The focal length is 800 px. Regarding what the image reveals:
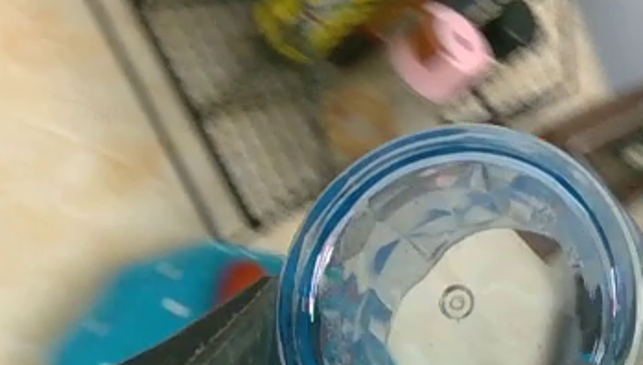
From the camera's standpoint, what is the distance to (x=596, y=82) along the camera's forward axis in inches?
32.55

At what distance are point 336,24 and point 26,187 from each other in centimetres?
19.1

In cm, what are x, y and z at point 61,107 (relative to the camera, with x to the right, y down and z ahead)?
(-14.1, -4.1, 48.0)

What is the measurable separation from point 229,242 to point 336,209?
354mm

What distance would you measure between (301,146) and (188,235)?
10.5cm

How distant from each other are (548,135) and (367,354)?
0.576 metres

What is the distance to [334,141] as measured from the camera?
0.547 m

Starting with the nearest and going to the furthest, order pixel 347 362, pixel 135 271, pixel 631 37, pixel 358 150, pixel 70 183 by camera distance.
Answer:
pixel 347 362 < pixel 135 271 < pixel 70 183 < pixel 358 150 < pixel 631 37

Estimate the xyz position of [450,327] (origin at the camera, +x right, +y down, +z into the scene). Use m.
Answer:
(0.024, 0.027, 0.146)

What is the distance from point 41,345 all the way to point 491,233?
325 mm

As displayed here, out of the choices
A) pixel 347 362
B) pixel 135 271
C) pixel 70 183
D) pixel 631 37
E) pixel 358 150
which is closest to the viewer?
pixel 347 362

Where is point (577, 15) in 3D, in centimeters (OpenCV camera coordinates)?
(29.0, -19.0, 87.2)

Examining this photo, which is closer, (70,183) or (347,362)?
(347,362)

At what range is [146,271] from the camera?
1.445ft

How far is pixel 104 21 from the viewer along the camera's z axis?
520mm

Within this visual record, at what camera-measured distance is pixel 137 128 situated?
0.499 m

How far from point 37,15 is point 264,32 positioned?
0.416ft

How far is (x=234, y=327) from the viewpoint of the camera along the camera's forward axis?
0.122m

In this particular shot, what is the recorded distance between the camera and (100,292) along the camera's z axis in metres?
0.446

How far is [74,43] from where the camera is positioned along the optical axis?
1.646 feet

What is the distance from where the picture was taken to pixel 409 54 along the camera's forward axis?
0.466 metres

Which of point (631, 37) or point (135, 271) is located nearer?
point (135, 271)

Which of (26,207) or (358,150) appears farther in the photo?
(358,150)
